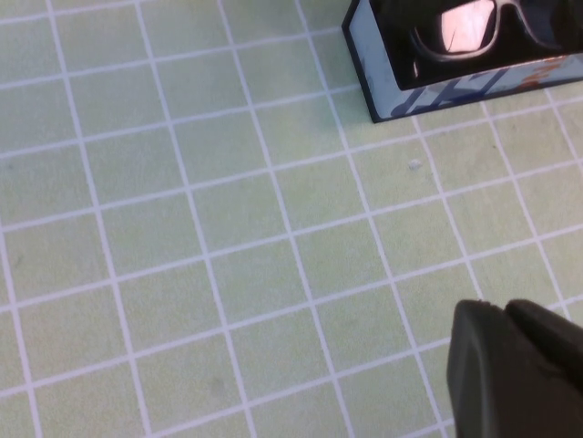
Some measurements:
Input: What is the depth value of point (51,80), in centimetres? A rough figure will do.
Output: 30
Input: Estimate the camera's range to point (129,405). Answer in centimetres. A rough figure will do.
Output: 27
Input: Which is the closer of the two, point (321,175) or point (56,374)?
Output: point (56,374)
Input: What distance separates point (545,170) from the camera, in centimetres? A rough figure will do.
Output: 34
